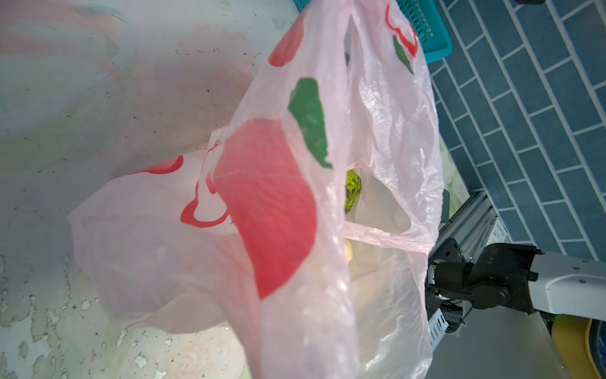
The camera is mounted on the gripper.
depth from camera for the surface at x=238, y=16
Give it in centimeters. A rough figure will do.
The surface at x=238, y=16 appears at a camera distance of 35 cm.

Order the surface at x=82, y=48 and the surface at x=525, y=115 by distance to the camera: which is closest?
Looking at the surface at x=82, y=48 and the surface at x=525, y=115, what sits nearer the lens is the surface at x=82, y=48.

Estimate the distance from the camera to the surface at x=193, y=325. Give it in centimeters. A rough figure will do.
The surface at x=193, y=325 sits 25 cm from the camera.

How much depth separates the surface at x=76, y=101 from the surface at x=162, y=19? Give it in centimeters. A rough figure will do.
The front-to-back separation from the surface at x=76, y=101 back to the surface at x=162, y=19 is 6 cm.

